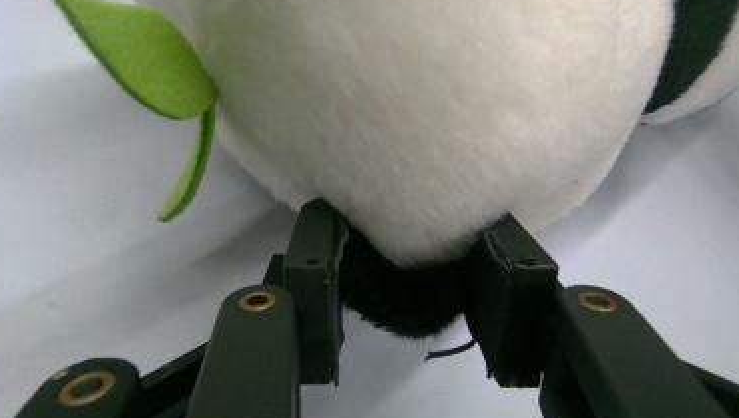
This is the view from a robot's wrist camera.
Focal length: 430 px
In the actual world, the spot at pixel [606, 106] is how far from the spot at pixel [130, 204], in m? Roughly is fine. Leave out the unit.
0.13
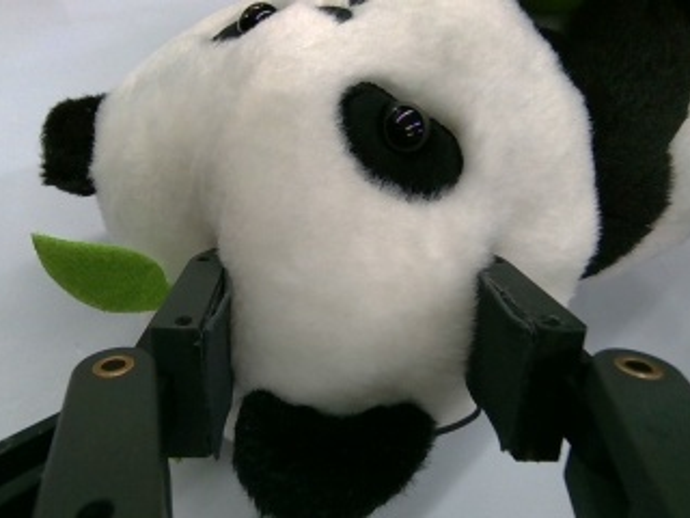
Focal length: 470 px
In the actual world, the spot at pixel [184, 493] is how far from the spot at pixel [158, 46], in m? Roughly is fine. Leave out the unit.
0.22
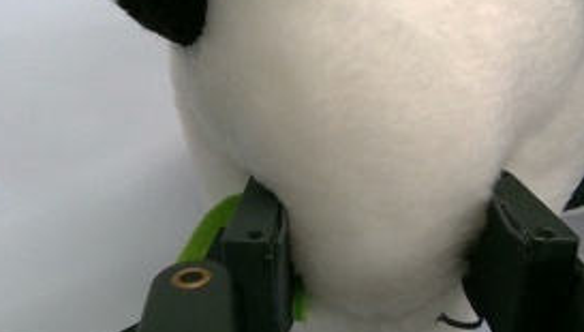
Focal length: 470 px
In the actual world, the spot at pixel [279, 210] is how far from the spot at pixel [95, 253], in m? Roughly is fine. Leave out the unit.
0.09
